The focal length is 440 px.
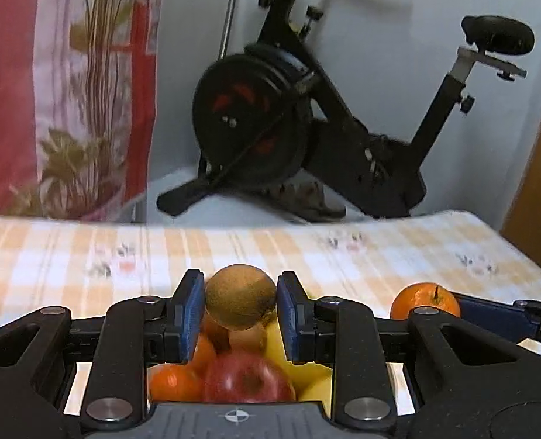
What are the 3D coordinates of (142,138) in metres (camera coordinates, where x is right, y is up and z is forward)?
(-0.313, 0.197, 1.028)

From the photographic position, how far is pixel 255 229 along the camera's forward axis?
1.773 ft

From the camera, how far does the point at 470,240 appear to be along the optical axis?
0.59 metres

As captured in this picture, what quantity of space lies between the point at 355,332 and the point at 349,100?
1.52 meters

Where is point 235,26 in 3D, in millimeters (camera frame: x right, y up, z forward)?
(-131, 766, 1621)

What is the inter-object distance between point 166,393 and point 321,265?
263 mm

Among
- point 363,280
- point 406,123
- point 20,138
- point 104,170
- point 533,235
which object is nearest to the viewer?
point 363,280

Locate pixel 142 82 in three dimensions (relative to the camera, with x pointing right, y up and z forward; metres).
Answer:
(-0.297, 0.317, 0.956)

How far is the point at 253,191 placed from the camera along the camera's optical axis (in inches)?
62.50

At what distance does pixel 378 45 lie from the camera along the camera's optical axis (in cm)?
139.3

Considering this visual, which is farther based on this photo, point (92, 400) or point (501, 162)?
point (501, 162)

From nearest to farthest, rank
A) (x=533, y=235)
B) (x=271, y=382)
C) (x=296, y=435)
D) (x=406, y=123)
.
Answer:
(x=296, y=435), (x=271, y=382), (x=533, y=235), (x=406, y=123)

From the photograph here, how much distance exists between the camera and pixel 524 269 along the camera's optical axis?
536mm

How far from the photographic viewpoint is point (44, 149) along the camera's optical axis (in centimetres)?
74.2

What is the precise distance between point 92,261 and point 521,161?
1364mm

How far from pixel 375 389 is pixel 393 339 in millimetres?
32

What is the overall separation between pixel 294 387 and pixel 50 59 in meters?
0.69

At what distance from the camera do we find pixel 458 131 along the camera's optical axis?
1.36 metres

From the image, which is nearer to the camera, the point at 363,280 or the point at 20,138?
the point at 363,280

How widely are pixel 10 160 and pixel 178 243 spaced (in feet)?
1.37

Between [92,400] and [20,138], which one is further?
[20,138]

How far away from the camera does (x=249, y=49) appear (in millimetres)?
1330

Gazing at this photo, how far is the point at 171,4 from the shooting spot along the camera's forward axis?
4.392 ft
